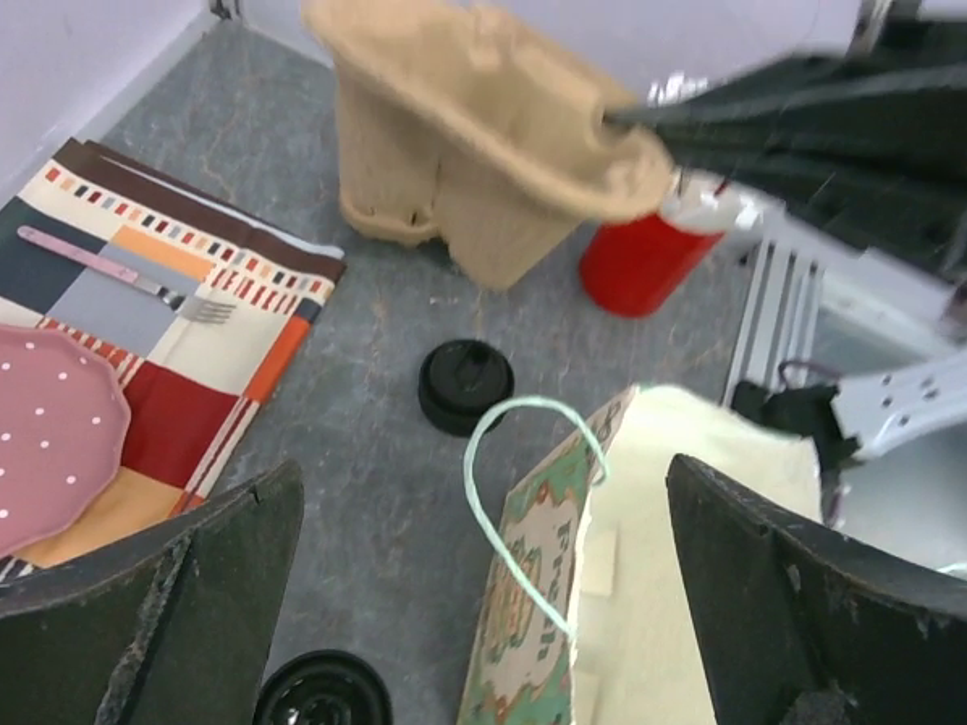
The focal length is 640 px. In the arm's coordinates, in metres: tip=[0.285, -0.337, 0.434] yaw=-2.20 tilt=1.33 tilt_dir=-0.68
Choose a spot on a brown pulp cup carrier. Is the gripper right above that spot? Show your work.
Brown pulp cup carrier: pixel (476, 144)
Where the gripper would land: (393, 629)
Gap right in the image ≈ -0.010 m, ignoring height (the point only appears right of the landing spot because of the viewpoint)
Gap up in the image ≈ 0.062 m
Image right, in the arm's axes = (cos(yaw), sin(yaw)) = (cos(-2.20), sin(-2.20)) = (-0.589, -0.808)
Image up, in the arm's axes = (-sin(yaw), cos(yaw)) = (0.808, -0.589)
Move = gap right × image right + gap up × image up = -0.010 × (-0.589, -0.808) + 0.062 × (0.808, -0.589) = (0.056, -0.028) m
Goal = tip + move = (0.285, -0.337) + (0.056, -0.028) = (0.341, -0.365) m
Length of the move = √(0.056² + (-0.028)²) = 0.063 m
Lined up (within 0.02 m)? 0.063 ≥ 0.02, so no
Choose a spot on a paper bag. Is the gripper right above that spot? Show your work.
Paper bag: pixel (608, 699)
Where the gripper would land: (393, 629)
Gap right in the image ≈ 0.178 m
Gap up in the image ≈ -0.055 m
Image right, in the arm's axes = (cos(yaw), sin(yaw)) = (cos(-2.20), sin(-2.20)) = (-0.589, -0.808)
Image up, in the arm's axes = (-sin(yaw), cos(yaw)) = (0.808, -0.589)
Move = gap right × image right + gap up × image up = 0.178 × (-0.589, -0.808) + (-0.055) × (0.808, -0.589) = (-0.149, -0.111) m
Goal = tip + move = (0.285, -0.337) + (-0.149, -0.111) = (0.136, -0.448) m
Length of the move = √((-0.149)² + (-0.111)²) = 0.186 m
Lined up (within 0.02 m)? 0.186 ≥ 0.02, so no
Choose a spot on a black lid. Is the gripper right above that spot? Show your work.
Black lid: pixel (466, 376)
Where the gripper would land: (393, 629)
Gap right in the image ≈ 0.050 m
Gap up in the image ≈ 0.216 m
Image right, in the arm's axes = (cos(yaw), sin(yaw)) = (cos(-2.20), sin(-2.20)) = (-0.589, -0.808)
Image up, in the arm's axes = (-sin(yaw), cos(yaw)) = (0.808, -0.589)
Move = gap right × image right + gap up × image up = 0.050 × (-0.589, -0.808) + 0.216 × (0.808, -0.589) = (0.145, -0.168) m
Goal = tip + move = (0.285, -0.337) + (0.145, -0.168) = (0.430, -0.505) m
Length of the move = √(0.145² + (-0.168)²) = 0.222 m
Lined up (within 0.02 m)? 0.222 ≥ 0.02, so no
